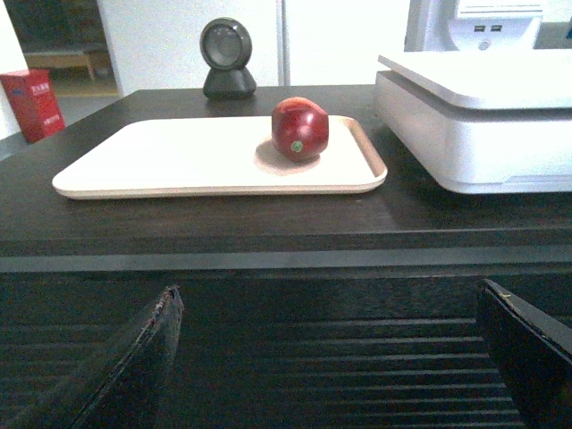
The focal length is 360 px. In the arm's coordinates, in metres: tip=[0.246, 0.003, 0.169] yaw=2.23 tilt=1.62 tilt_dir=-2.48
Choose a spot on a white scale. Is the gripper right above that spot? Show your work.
White scale: at (473, 116)
Going straight down, the gripper lands: below the image
Gap right in the image ≈ 0.121 m
Gap up in the image ≈ 0.185 m
Image right, in the arm's axes = (cos(yaw), sin(yaw)) = (cos(2.23), sin(2.23)) = (-0.612, 0.790)
Image up, in the arm's axes = (-sin(yaw), cos(yaw)) = (-0.790, -0.612)
Move = gap right × image right + gap up × image up = 0.121 × (-0.612, 0.790) + 0.185 × (-0.790, -0.612) = (-0.220, -0.018) m
Goal = tip + move = (0.246, 0.003) + (-0.220, -0.018) = (0.026, -0.015) m
Distance to move = √((-0.220)² + (-0.018)²) = 0.221 m
Lined up (within 0.02 m)? 0.221 ≥ 0.02, so no
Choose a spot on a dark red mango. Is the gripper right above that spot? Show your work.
Dark red mango: at (300, 129)
Going straight down, the gripper lands: below the image
Gap right in the image ≈ -0.001 m
Gap up in the image ≈ 0.274 m
Image right, in the arm's axes = (cos(yaw), sin(yaw)) = (cos(2.23), sin(2.23)) = (-0.612, 0.790)
Image up, in the arm's axes = (-sin(yaw), cos(yaw)) = (-0.790, -0.612)
Move = gap right × image right + gap up × image up = -0.001 × (-0.612, 0.790) + 0.274 × (-0.790, -0.612) = (-0.216, -0.168) m
Goal = tip + move = (0.246, 0.003) + (-0.216, -0.168) = (0.030, -0.165) m
Distance to move = √((-0.216)² + (-0.168)²) = 0.274 m
Lined up (within 0.02 m)? 0.274 ≥ 0.02, so no
